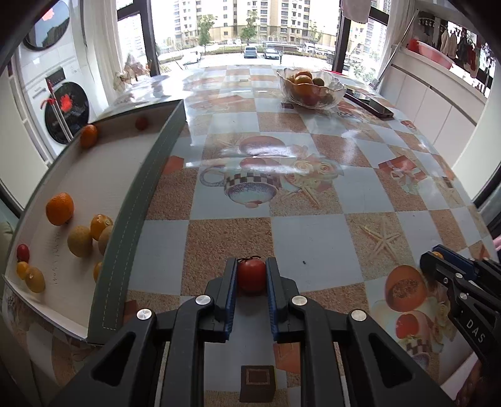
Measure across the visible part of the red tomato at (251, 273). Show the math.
True span ≈ 2.4 cm
Endpoints: (251, 256), (251, 294)
Span in pixels = 294 − 256 = 38 px
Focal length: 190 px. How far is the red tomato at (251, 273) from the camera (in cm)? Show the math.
Depth = focal length × true span / span in pixels = 190 × 2.4 / 38 = 12.0 cm
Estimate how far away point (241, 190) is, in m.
0.17
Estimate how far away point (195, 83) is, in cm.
37.1
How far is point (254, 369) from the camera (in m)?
0.09
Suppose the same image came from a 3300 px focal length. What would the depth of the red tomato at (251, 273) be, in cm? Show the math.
Depth = focal length × true span / span in pixels = 3300 × 2.4 / 38 = 208.4 cm
